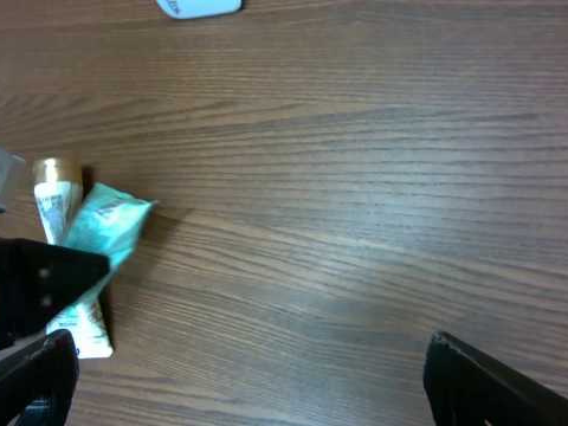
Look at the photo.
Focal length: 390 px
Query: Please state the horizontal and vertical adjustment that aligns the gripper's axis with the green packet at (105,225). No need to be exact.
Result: left: 0.13 m and down: 0.09 m
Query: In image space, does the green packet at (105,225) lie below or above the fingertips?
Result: above
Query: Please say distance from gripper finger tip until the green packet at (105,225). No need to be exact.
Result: about 0.29 m
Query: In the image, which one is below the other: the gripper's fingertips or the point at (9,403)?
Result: the point at (9,403)
